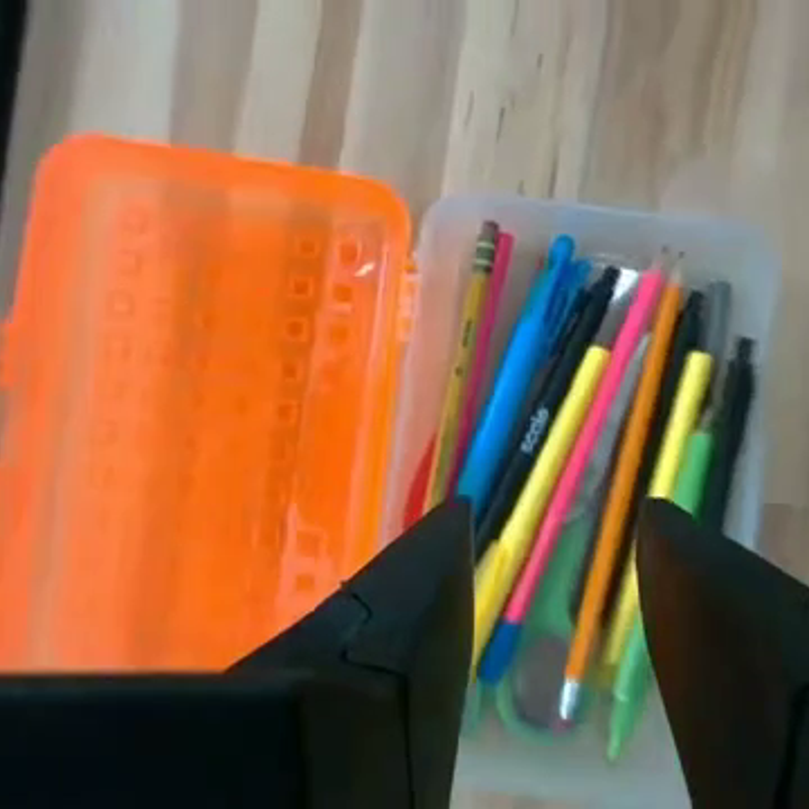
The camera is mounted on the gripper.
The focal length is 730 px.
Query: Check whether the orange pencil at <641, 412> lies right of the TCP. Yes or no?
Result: yes
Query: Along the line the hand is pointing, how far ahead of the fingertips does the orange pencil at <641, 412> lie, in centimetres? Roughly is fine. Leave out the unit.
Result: 17
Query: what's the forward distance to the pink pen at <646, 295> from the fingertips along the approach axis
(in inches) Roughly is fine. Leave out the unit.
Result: 7
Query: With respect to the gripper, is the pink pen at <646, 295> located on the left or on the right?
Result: right
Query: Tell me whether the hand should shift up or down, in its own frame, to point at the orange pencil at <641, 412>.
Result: down
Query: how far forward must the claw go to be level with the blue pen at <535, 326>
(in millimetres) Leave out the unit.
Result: 176
